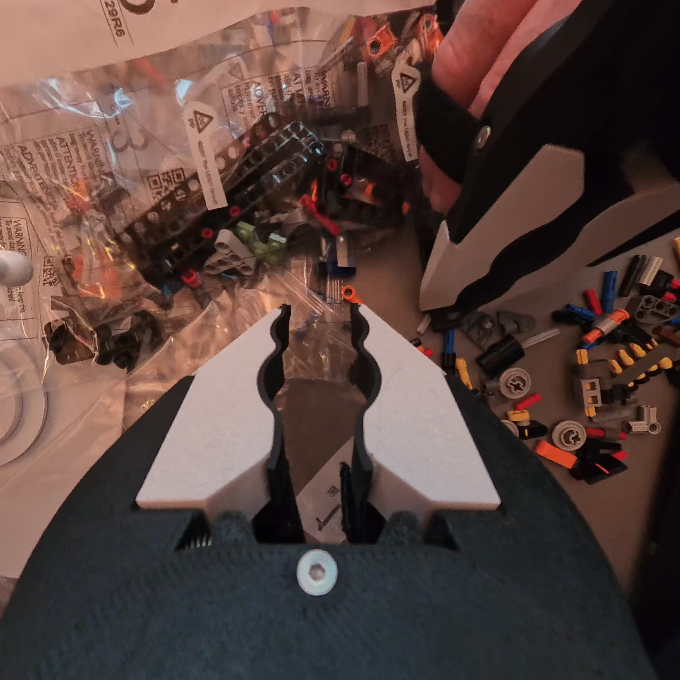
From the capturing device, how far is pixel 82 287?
0.506 feet

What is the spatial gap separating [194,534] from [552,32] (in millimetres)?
131

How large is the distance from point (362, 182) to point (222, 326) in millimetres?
101

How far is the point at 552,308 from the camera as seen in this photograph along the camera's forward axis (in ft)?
0.661

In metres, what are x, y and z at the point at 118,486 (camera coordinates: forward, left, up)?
(0.062, 0.044, -0.029)

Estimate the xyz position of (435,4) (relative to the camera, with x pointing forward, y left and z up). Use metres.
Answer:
(0.139, -0.038, 0.138)

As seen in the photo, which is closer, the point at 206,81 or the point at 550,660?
the point at 550,660

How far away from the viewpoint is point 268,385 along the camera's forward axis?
0.098 meters

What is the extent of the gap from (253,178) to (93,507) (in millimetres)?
129

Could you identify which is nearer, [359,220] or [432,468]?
[432,468]

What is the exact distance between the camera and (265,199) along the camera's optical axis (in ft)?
0.474

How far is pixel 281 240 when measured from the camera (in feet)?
0.491

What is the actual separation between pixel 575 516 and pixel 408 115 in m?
0.152

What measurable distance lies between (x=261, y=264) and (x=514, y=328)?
0.475 ft

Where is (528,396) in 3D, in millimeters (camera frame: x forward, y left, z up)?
(203, -111, -33)

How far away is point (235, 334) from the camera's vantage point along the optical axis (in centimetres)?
17.6

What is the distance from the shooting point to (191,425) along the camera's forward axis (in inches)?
2.97

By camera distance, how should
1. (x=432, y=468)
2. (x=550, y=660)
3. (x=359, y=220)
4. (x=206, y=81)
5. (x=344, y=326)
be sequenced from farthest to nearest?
(x=344, y=326)
(x=359, y=220)
(x=206, y=81)
(x=432, y=468)
(x=550, y=660)

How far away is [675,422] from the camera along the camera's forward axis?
0.213m

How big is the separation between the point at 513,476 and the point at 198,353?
15.9cm

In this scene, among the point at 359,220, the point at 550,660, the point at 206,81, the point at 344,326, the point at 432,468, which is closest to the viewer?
the point at 550,660

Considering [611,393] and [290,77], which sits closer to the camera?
[290,77]

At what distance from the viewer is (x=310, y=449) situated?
0.197 meters
